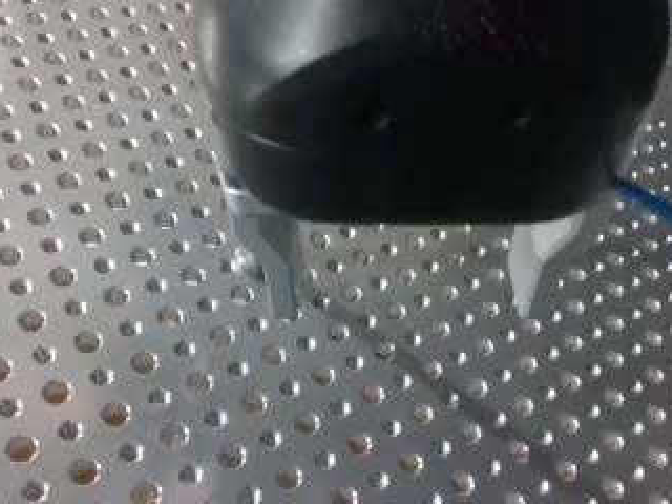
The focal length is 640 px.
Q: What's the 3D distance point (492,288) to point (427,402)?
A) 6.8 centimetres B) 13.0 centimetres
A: A
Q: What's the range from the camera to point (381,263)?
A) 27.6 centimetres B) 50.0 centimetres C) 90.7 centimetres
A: A
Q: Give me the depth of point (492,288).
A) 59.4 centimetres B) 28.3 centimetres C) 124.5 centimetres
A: B
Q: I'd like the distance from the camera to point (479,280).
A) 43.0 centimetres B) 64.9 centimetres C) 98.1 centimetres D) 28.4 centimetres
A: D
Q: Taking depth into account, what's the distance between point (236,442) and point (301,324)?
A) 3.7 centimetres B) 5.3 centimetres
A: B
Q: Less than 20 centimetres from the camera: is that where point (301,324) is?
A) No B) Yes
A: A
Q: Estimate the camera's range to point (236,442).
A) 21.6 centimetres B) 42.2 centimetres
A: A
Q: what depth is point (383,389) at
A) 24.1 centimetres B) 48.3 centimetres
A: A
